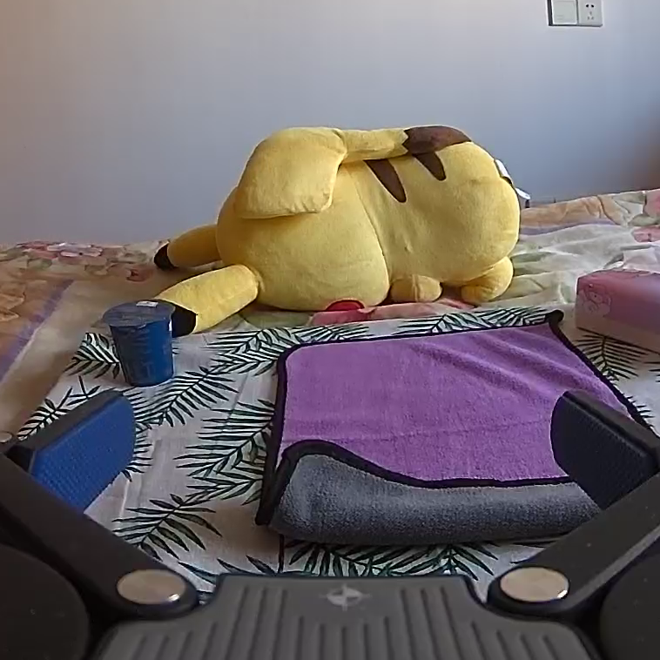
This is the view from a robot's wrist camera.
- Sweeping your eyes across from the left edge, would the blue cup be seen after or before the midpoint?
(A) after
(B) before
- B
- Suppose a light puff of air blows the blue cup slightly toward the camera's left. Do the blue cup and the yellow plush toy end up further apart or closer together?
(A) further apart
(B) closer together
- A
